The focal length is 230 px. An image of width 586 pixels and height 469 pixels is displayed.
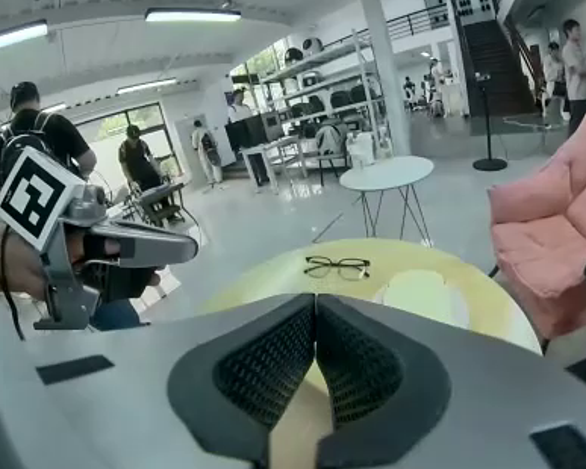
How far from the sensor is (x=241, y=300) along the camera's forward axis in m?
0.495

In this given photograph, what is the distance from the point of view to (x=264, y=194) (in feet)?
12.043

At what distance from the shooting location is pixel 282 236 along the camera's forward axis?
2339 millimetres

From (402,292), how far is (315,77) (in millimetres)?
3521

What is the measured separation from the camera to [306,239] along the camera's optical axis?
2145 millimetres

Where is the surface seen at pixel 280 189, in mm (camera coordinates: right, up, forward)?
(-198, 700, 3567)

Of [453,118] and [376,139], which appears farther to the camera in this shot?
[453,118]

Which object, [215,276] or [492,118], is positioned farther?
[492,118]

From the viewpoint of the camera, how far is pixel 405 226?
1792 mm

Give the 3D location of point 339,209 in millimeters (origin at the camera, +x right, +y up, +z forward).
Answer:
(503, 261, 2408)

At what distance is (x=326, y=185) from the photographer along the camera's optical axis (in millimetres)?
3132

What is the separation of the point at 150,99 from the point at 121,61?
2.168 m

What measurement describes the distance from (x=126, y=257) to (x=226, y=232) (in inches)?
107.75

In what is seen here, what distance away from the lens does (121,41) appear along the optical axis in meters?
2.154

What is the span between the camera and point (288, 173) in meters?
4.173

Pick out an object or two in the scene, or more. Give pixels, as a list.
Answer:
- glasses [338,267]

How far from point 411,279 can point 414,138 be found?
3.414m

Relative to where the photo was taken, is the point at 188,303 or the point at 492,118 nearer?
the point at 188,303
